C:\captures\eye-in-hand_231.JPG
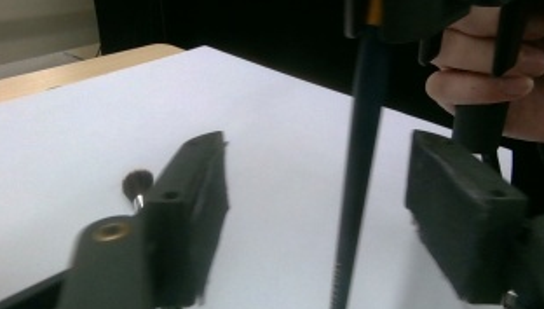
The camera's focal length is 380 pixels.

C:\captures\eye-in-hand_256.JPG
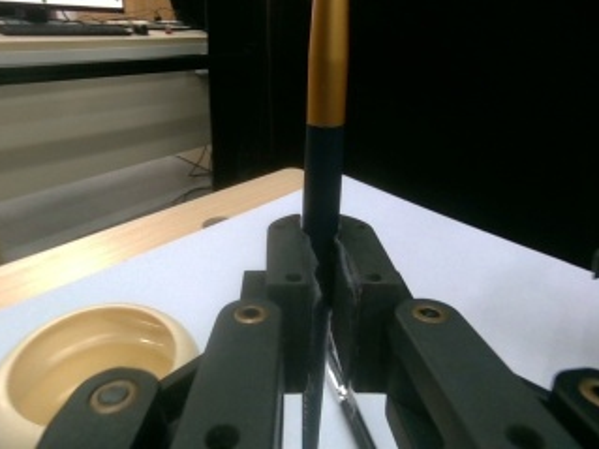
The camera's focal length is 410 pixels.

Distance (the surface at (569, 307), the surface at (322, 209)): 46cm
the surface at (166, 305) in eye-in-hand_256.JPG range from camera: 38cm
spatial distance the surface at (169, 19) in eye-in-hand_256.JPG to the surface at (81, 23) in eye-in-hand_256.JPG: 59cm
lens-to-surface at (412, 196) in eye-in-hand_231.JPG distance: 10cm
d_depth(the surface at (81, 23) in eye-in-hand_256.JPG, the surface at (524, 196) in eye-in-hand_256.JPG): 54cm
